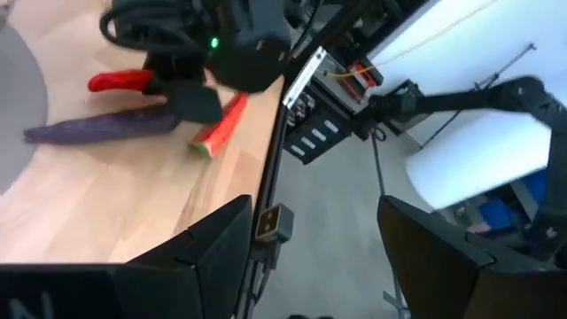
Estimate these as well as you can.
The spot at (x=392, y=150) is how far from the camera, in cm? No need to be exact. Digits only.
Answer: 394
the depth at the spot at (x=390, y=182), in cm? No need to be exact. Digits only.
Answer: 326
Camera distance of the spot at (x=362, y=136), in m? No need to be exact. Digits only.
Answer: 0.83
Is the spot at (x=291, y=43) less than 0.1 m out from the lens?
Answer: No.
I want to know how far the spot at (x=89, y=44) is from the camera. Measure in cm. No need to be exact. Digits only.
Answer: 38
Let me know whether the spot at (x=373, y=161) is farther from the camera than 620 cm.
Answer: No.
